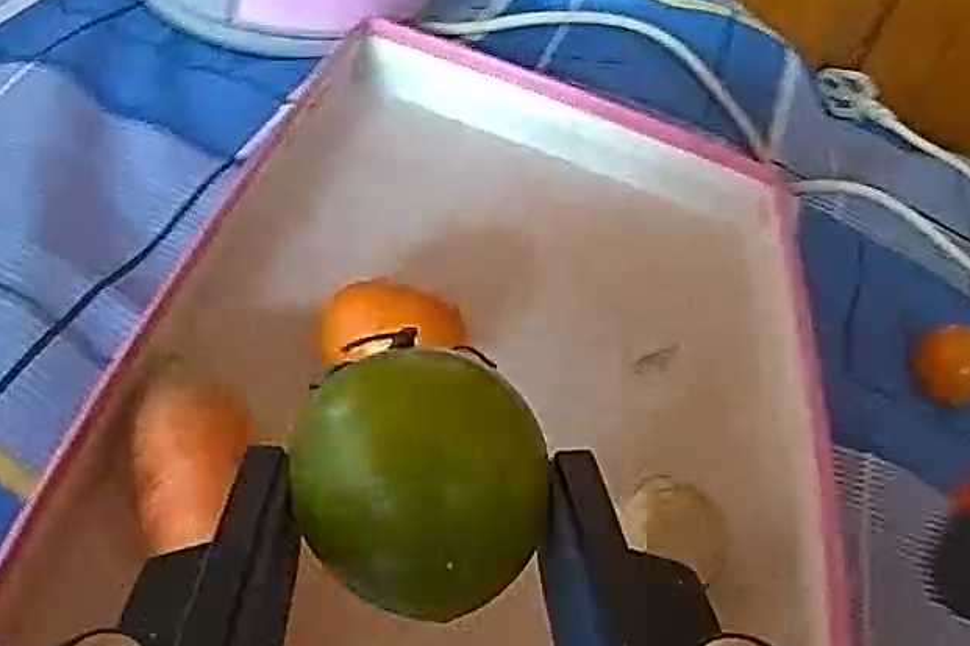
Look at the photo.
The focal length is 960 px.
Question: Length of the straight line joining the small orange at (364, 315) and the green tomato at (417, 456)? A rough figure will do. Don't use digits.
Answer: fourteen centimetres

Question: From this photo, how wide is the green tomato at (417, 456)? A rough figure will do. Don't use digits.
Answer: three centimetres

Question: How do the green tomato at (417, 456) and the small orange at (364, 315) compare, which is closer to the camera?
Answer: the green tomato

